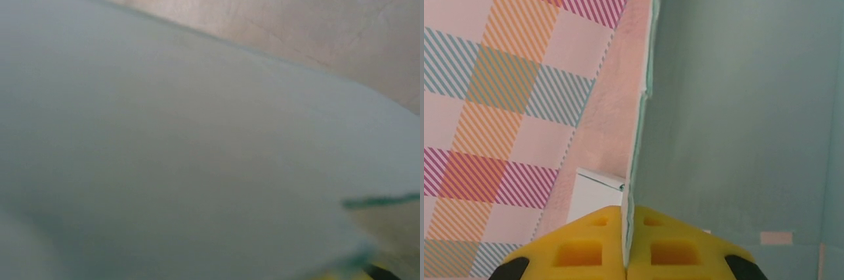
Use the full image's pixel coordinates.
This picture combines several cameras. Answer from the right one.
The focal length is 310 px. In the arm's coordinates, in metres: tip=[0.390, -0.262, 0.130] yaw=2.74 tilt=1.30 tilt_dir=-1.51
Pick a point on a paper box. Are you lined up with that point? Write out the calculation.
Paper box: at (744, 76)
Going straight down, the gripper lands at: (828, 250)
Error right in the picture: about 0.025 m (measured in the arm's xy plane; from this camera angle, the point appears left of the landing spot)
Error up in the picture: about 0.059 m
Picture right, in the arm's axes = (cos(yaw), sin(yaw)) = (cos(2.74), sin(2.74)) = (-0.920, 0.391)
Picture up, in the arm's axes = (-sin(yaw), cos(yaw)) = (-0.391, -0.920)
Move = error right * picture right + error up * picture up = 0.025 * (-0.920, 0.391) + 0.059 * (-0.391, -0.920) = (-0.046, -0.045) m
Target = tip + move = (0.390, -0.262) + (-0.046, -0.045) = (0.344, -0.307) m
Distance to move = sqrt((-0.046)^2 + (-0.045)^2) = 0.064 m
Lined up (within 0.02 m)? 0.064 >= 0.02, so no
